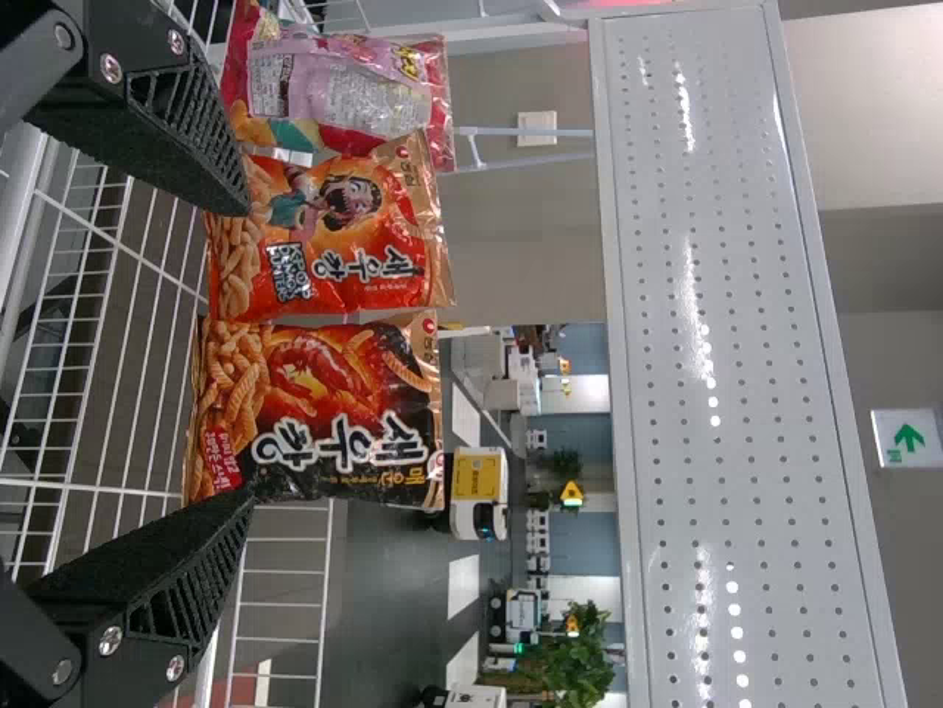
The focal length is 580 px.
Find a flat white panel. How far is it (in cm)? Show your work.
Pixel: (722, 369)
Opposite edges: (610, 383), (840, 345)
Span in the image = √((840 − 610)² + (383 − 345)²) = 233 px
Actual span ≈ 19.6 cm
Depth = focal length × actual span ÷ span in the image = 580 × 19.6 ÷ 233 = 48.8 cm
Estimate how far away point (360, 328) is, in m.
0.49
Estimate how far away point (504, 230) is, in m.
1.70
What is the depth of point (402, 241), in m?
0.53
